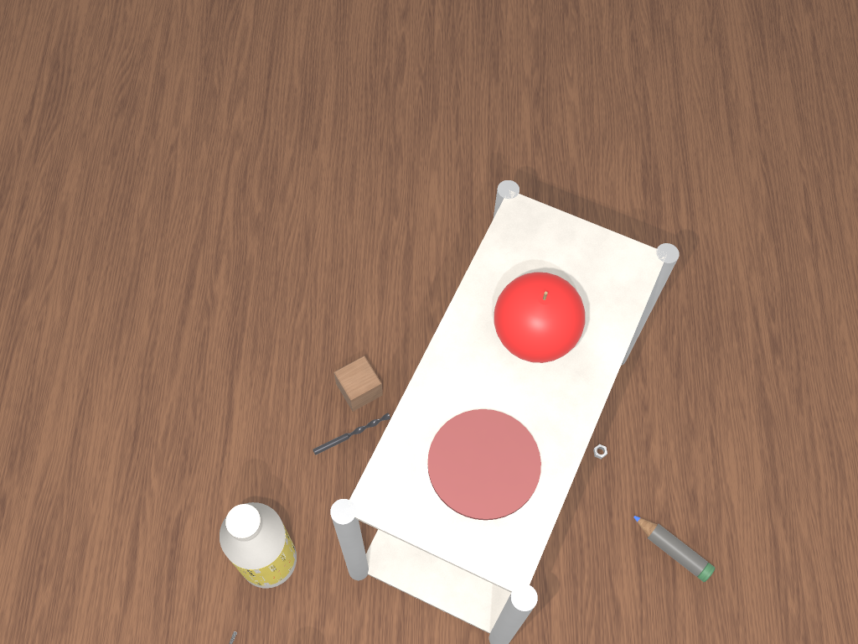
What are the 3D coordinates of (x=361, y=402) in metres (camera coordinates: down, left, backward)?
(0.088, 0.073, -1.059)

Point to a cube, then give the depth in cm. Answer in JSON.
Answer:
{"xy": [358, 383], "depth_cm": 104.2}

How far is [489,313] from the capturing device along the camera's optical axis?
854 millimetres

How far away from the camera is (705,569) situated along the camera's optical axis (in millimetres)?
983

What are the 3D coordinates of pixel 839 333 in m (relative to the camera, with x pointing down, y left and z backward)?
(0.013, -0.468, -1.117)

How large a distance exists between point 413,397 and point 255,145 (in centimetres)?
52.6

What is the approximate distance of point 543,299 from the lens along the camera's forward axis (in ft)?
2.567

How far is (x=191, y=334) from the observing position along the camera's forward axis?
3.625 ft

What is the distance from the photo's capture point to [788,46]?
129.3 centimetres

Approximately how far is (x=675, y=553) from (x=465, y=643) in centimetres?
23.1

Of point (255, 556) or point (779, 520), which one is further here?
point (779, 520)

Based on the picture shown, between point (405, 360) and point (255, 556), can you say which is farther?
point (405, 360)

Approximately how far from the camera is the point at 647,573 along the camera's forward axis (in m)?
1.000

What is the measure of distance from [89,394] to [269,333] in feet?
0.676

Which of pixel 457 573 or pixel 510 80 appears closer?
pixel 457 573

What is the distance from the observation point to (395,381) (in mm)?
1084

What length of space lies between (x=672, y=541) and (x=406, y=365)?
33.8 centimetres

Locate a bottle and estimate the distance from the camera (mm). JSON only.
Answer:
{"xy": [258, 544], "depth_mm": 872}

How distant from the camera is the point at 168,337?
3.619ft
